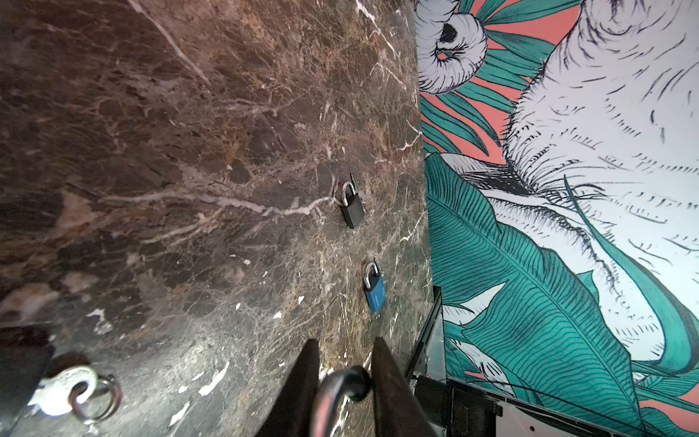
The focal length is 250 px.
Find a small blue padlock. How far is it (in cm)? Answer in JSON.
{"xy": [375, 288], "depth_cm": 33.0}
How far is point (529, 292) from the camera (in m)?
0.596
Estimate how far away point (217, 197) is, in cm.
16.3
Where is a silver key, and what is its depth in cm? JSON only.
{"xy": [52, 393], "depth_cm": 9.8}
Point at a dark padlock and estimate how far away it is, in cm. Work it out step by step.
Pixel: (353, 207)
Opposite edges: (345, 182), (357, 226)
Apparent span = √((357 - 345)² + (226 - 182)²) = 46 px
Actual span ≈ 5.2 cm
Distance from the camera = focal length · actual span / apparent span = 250 · 5.2 / 46 = 28.3 cm
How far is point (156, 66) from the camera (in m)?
0.135
